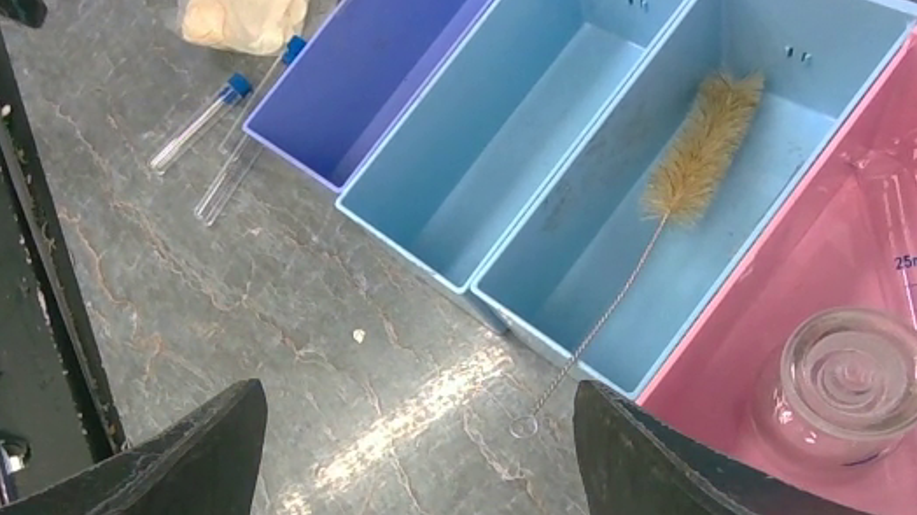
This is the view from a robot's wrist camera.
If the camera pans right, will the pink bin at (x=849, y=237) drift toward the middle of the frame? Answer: Yes.
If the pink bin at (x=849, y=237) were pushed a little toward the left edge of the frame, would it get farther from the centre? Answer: No.
